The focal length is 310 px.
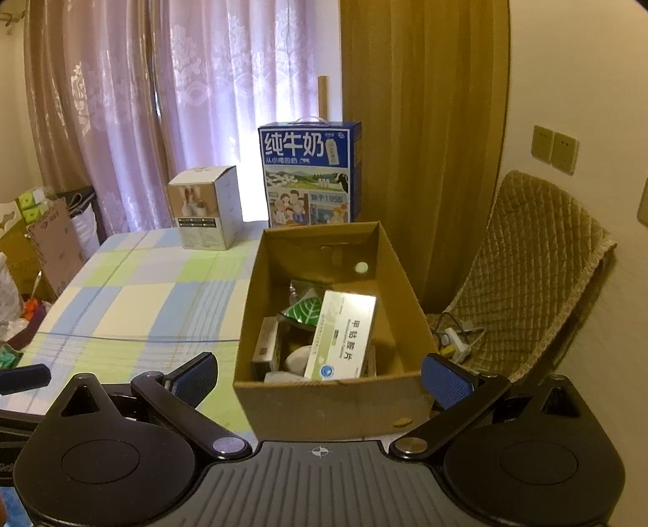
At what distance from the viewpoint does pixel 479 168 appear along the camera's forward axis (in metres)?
0.81

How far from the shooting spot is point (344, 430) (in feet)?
1.03

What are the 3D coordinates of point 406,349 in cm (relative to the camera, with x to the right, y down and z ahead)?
(11.3, 11.7, 40.6)

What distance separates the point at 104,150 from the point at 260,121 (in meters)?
0.89

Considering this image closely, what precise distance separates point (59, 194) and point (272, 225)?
1.68 m

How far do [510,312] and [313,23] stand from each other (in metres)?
1.42

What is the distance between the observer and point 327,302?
395 millimetres

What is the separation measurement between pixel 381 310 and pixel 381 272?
0.07 m

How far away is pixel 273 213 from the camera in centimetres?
74.8

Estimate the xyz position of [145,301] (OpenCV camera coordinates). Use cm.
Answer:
(-36.5, 7.3, 56.2)

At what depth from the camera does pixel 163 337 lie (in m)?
0.48

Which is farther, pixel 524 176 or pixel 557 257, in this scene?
pixel 524 176

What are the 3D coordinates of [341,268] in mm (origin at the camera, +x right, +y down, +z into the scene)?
(32, 9, 575)

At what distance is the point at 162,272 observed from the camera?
2.115 feet

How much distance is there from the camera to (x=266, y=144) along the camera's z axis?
0.65 m

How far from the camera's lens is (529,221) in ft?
2.09

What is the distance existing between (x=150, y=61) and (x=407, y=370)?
1.67 m

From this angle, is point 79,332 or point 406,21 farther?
point 406,21

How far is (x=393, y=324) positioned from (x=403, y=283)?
0.322ft

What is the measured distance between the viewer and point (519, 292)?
26.17 inches

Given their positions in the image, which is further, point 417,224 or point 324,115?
point 324,115

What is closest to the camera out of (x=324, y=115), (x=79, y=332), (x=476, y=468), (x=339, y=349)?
(x=476, y=468)

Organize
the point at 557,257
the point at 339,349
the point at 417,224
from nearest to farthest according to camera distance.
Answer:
1. the point at 339,349
2. the point at 557,257
3. the point at 417,224
